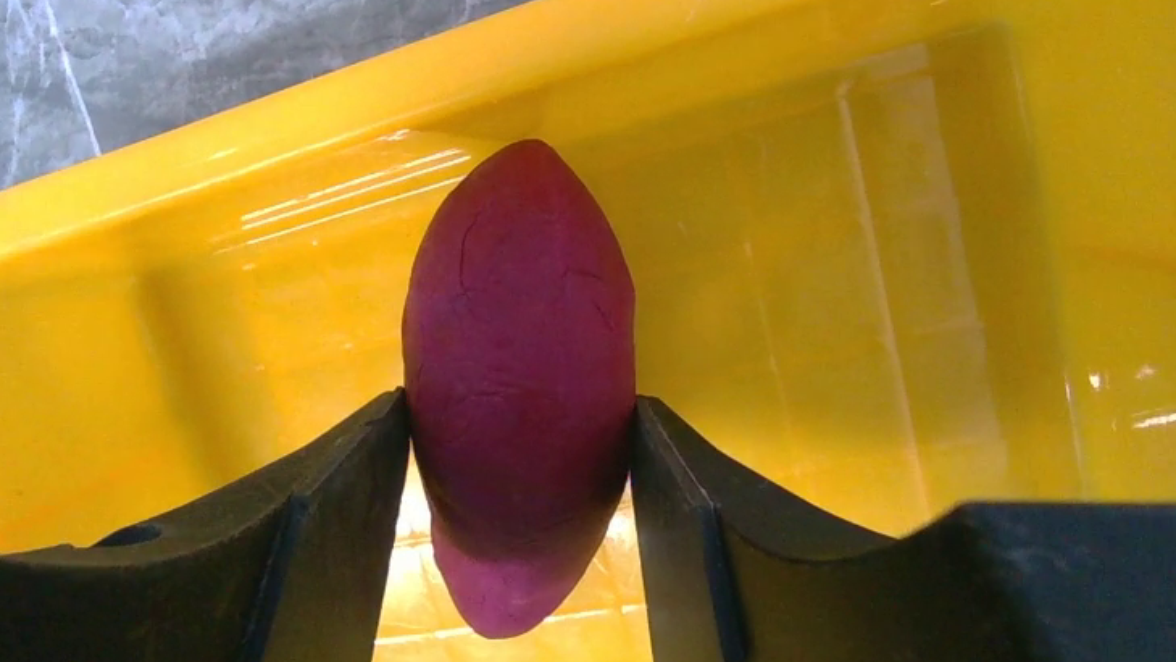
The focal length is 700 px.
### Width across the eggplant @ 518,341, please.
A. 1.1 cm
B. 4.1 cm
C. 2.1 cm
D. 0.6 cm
B.

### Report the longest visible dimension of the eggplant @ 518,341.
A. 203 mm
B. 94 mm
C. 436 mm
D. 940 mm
B.

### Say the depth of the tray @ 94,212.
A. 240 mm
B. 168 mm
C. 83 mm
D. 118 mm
D.

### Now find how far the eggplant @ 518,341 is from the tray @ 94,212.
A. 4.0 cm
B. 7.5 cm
B.

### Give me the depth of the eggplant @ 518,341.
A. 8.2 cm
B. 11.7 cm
B.

